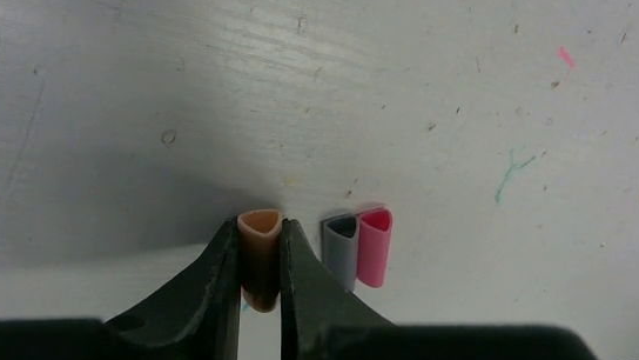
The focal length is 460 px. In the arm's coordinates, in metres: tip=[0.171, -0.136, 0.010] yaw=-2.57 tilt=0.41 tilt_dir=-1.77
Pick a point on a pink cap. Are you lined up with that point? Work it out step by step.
Pink cap: at (372, 245)
Spot straight below the gripper: (265, 217)
Error right in the picture ≈ 0.036 m
Error up in the picture ≈ -0.015 m
Picture right, in the arm's axes = (cos(yaw), sin(yaw)) = (cos(-2.57), sin(-2.57)) = (-0.841, -0.541)
Picture up, in the arm's axes = (-sin(yaw), cos(yaw)) = (0.541, -0.841)
Move = error right × picture right + error up × picture up = 0.036 × (-0.841, -0.541) + (-0.015) × (0.541, -0.841) = (-0.038, -0.007) m
Goal = tip + move = (0.171, -0.136) + (-0.038, -0.007) = (0.133, -0.143) m
Length of the move = √((-0.038)² + (-0.007)²) = 0.039 m
Lined up (within 0.02 m)? 0.039 ≥ 0.02, so no
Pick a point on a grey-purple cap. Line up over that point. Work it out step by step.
Grey-purple cap: at (341, 247)
Spot straight below the gripper: (265, 217)
Error right in the picture ≈ 0.024 m
Error up in the picture ≈ -0.012 m
Picture right, in the arm's axes = (cos(yaw), sin(yaw)) = (cos(-2.57), sin(-2.57)) = (-0.841, -0.541)
Picture up, in the arm's axes = (-sin(yaw), cos(yaw)) = (0.541, -0.841)
Move = error right × picture right + error up × picture up = 0.024 × (-0.841, -0.541) + (-0.012) × (0.541, -0.841) = (-0.027, -0.003) m
Goal = tip + move = (0.171, -0.136) + (-0.027, -0.003) = (0.144, -0.139) m
Length of the move = √((-0.027)² + (-0.003)²) = 0.027 m
Already lined up (within 0.02 m)? 0.027 ≥ 0.02, so no
